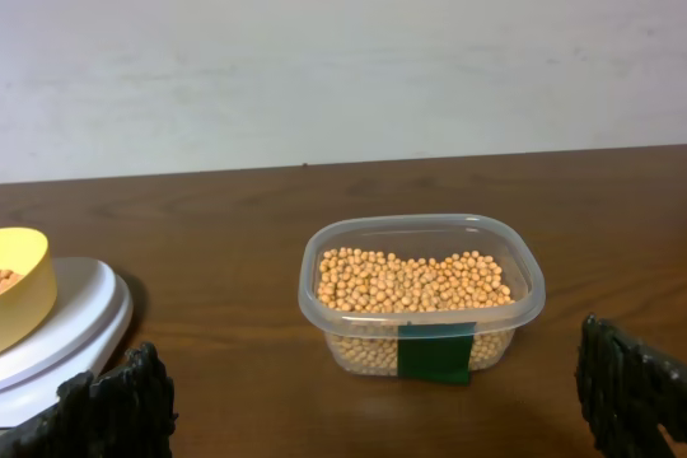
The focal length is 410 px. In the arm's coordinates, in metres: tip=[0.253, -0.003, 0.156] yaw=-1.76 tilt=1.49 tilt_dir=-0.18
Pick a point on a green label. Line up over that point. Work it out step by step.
Green label: at (431, 356)
Spot straight below the gripper: below the picture
Offset right in the picture ≈ 0.042 m
Offset up in the picture ≈ 0.124 m
Picture right, in the arm's axes = (cos(yaw), sin(yaw)) = (cos(-1.76), sin(-1.76)) = (-0.188, -0.982)
Picture up, in the arm's axes = (-sin(yaw), cos(yaw)) = (0.982, -0.188)
Move = offset right × picture right + offset up × picture up = 0.042 × (-0.188, -0.982) + 0.124 × (0.982, -0.188) = (0.114, -0.065) m
New position = tip + move = (0.253, -0.003) + (0.114, -0.065) = (0.367, -0.068) m
Distance to move = √(0.114² + (-0.065)²) = 0.131 m
Lined up to begin with (within 0.02 m)? 0.131 ≥ 0.02, so no
